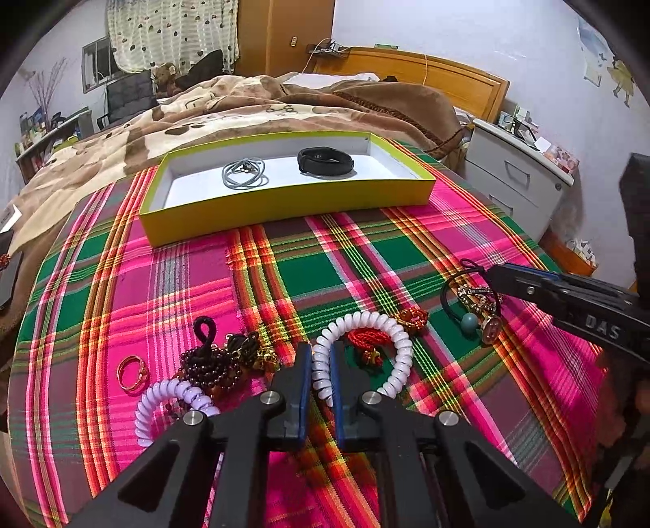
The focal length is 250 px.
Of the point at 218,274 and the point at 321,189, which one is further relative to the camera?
the point at 321,189

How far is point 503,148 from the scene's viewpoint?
0.573m

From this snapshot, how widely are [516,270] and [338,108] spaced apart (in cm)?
91.6

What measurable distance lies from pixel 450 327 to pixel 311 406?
10.3 cm

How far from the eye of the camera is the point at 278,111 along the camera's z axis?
73.8 cm

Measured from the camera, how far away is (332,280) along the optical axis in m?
0.166

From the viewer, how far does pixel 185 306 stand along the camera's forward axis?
5.58 inches

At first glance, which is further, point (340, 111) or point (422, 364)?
point (340, 111)

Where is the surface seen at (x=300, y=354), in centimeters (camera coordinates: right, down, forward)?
(-1.0, 3.2, 10.8)

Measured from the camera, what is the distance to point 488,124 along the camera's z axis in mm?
587

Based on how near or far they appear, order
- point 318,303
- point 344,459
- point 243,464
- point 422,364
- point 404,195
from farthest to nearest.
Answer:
point 404,195, point 318,303, point 422,364, point 344,459, point 243,464

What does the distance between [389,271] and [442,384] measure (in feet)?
0.287

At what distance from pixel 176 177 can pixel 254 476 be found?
32.0cm

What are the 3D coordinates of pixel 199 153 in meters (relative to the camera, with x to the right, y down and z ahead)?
(-0.153, -0.162, 0.252)

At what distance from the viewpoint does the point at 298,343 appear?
0.117 m

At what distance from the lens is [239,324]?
0.453 feet

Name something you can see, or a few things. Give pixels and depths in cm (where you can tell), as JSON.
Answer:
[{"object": "yellow box", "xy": [284, 202], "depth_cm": 19.2}, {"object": "lilac coil band", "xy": [170, 401]}, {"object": "black band", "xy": [325, 161]}, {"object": "red knotted cord", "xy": [367, 339]}, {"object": "white spiral coil band", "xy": [400, 345]}, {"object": "gold ring", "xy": [132, 372]}]

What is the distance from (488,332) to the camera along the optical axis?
14.0cm
